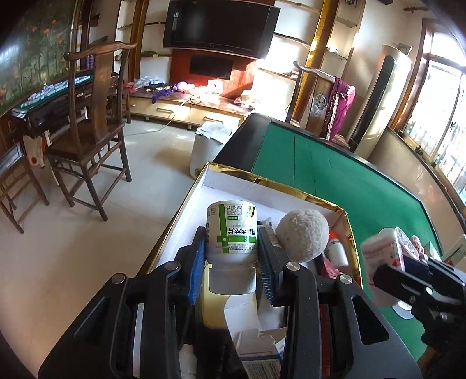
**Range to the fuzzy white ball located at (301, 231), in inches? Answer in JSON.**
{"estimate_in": 6.8}

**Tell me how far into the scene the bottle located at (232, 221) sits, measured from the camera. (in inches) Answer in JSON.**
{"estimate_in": 4.0}

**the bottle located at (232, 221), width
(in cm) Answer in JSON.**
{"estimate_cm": 2.9}

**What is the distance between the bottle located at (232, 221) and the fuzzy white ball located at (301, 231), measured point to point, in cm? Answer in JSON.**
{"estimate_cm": 10.5}

